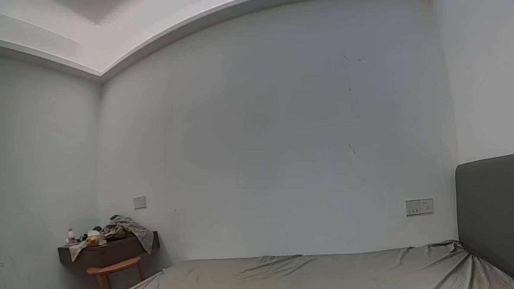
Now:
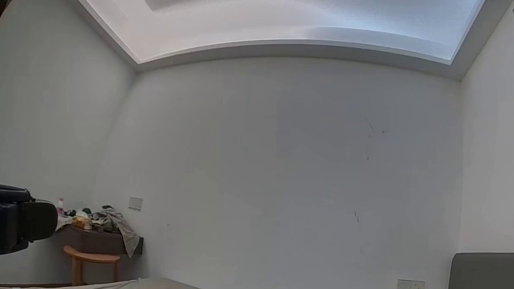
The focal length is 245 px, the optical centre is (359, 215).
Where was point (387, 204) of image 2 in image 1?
[379, 130]
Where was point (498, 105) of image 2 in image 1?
[471, 11]
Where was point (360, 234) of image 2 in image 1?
[359, 165]
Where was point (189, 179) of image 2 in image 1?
[183, 160]
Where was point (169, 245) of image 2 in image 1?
[182, 228]
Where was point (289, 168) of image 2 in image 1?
[275, 119]
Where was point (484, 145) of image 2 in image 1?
[465, 53]
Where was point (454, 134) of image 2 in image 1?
[433, 48]
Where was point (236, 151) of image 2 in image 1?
[219, 119]
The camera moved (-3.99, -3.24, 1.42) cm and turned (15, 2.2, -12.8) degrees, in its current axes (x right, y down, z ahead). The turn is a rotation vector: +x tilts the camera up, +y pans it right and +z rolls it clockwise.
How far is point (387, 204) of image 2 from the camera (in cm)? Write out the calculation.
Same point in image 1: (379, 130)
Lens distortion: small
Corrected for the turn = (379, 130) rotated by (-15, -2.2, 12.8) degrees = (379, 202)
Disparity in x = 379 - 387 = -8 px, too small to triangulate
Depth by eye ~ 154.6 cm
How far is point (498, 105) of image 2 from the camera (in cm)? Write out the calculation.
Same point in image 1: (471, 11)
Lens distortion: too large to triangulate
Depth by eye ~ 115.4 cm
